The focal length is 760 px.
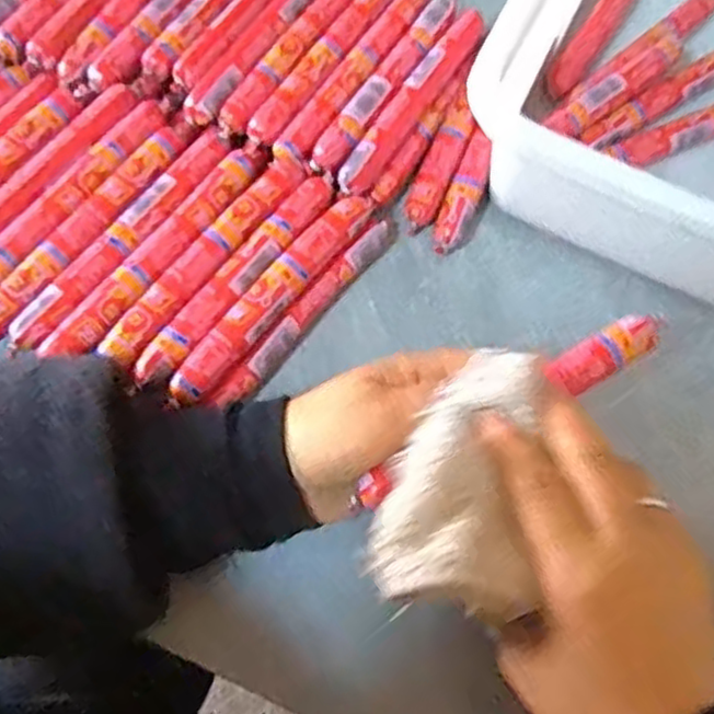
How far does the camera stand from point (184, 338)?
39.2cm

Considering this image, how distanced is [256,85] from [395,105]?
8.3 cm

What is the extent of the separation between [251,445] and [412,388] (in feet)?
0.279

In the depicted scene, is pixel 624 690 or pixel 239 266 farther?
pixel 239 266

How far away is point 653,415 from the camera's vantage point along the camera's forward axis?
42.0 cm

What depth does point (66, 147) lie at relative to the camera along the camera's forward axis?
0.435 metres

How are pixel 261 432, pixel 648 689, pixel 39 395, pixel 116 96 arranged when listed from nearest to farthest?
pixel 648 689, pixel 39 395, pixel 261 432, pixel 116 96

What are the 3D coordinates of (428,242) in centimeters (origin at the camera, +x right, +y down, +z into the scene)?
(4.3, -6.8, 45.2)

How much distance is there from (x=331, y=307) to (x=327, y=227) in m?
0.046

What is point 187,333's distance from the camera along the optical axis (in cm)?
39.4

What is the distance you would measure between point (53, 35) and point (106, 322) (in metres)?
0.193

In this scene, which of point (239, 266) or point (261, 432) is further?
point (239, 266)

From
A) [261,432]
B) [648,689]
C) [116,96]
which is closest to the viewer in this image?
[648,689]

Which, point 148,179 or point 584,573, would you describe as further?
point 148,179

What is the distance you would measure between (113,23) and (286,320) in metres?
0.215

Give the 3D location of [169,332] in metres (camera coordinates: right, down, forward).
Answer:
(-0.095, -0.012, 0.393)

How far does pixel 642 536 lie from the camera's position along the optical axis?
10.37 inches

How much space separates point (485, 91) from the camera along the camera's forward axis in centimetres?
38.3

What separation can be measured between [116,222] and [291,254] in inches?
3.73

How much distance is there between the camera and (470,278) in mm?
449

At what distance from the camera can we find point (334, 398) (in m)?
0.333

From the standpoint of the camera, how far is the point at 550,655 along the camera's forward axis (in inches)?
10.05

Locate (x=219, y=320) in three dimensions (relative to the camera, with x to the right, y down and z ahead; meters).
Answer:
(-0.070, -0.019, 0.396)
